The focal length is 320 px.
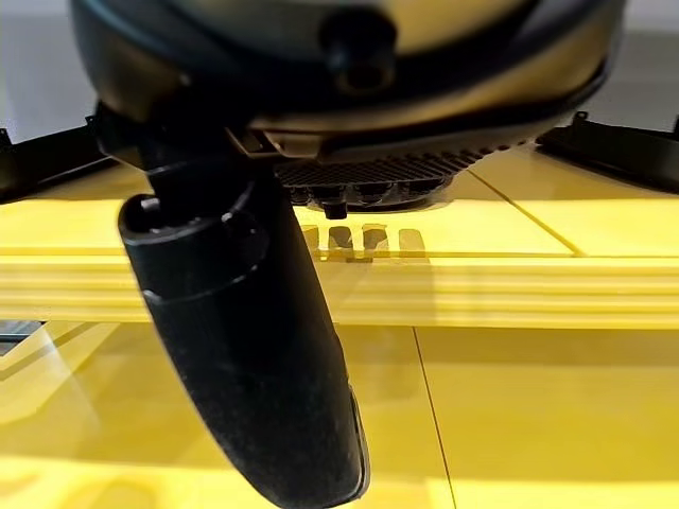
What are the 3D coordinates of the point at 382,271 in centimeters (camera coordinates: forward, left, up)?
(17.8, -2.5, -0.5)

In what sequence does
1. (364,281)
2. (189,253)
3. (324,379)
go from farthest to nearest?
(364,281), (324,379), (189,253)

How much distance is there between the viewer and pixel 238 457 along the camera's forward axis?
0.083 meters

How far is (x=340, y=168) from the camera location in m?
0.073

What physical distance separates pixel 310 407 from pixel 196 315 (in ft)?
0.121

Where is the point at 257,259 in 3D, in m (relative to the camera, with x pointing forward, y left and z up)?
(0.063, 0.016, 0.001)

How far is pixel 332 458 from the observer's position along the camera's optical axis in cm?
9.0

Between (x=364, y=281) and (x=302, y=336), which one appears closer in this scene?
(x=302, y=336)

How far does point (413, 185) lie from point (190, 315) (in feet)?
0.234

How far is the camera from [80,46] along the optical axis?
52 millimetres

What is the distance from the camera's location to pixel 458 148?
6.6cm

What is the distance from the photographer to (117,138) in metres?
0.062

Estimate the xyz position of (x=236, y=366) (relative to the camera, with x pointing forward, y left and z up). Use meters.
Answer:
(0.069, 0.022, -0.022)

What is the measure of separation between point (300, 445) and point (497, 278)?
14.0 cm

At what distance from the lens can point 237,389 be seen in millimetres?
72

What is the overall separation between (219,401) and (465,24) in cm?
8.3

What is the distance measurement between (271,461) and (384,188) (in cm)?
8.3

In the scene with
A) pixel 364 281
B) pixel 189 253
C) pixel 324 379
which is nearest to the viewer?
pixel 189 253

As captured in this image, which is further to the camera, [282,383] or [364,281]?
[364,281]

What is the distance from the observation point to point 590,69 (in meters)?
0.052

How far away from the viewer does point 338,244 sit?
18.9cm

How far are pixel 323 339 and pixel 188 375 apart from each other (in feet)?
0.101
